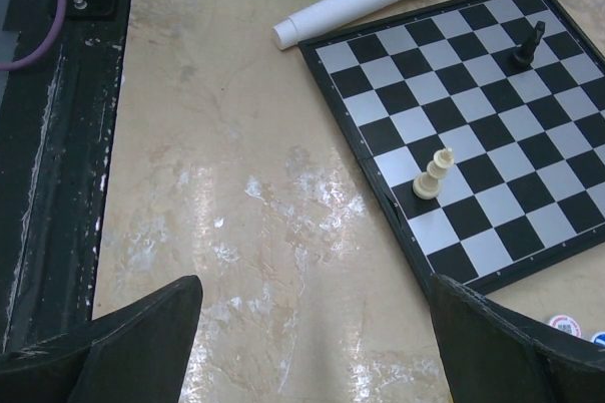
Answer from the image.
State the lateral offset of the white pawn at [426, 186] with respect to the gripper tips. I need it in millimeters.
right 98

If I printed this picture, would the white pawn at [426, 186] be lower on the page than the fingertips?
no

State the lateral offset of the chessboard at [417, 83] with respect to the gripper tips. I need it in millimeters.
right 105

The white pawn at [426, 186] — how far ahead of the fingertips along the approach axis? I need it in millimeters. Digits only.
178

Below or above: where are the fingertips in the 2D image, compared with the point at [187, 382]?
above

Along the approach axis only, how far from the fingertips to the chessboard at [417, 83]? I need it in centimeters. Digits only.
30.4

